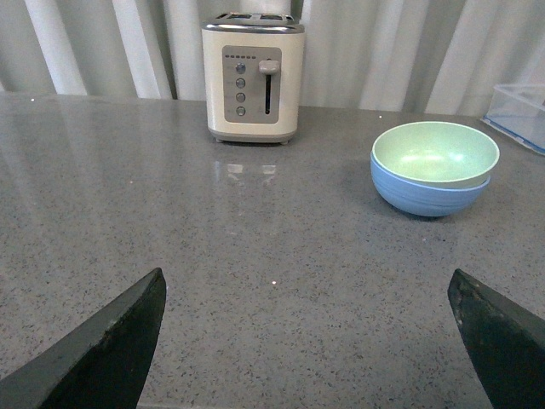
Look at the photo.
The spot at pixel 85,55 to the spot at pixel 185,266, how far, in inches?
27.9 inches
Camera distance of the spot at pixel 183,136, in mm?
625 millimeters
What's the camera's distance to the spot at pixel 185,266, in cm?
32.9 centimeters
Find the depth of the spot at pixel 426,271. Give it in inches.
13.2 inches
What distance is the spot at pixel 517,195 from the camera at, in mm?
481 millimeters
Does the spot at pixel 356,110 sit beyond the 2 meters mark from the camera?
No
